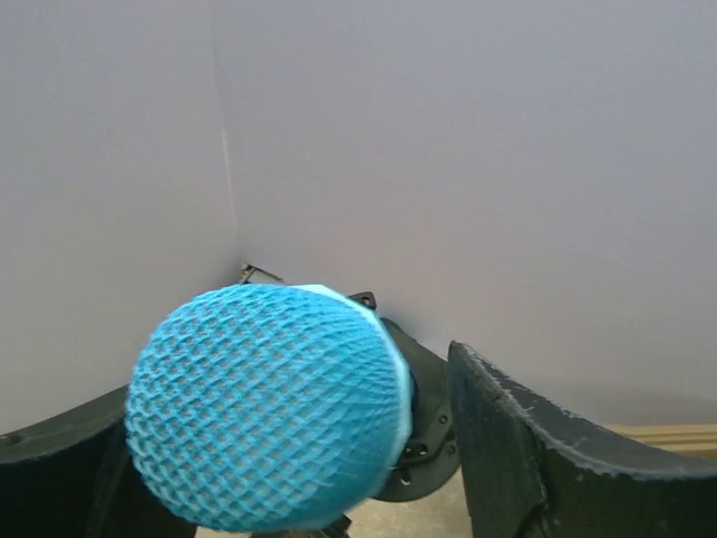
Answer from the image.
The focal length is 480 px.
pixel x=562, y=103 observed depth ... 32 cm
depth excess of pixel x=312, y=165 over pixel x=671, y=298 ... 9 cm
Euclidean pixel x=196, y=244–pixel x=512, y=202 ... 35 cm
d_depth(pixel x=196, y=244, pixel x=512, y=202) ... 15 cm
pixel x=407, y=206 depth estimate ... 46 cm
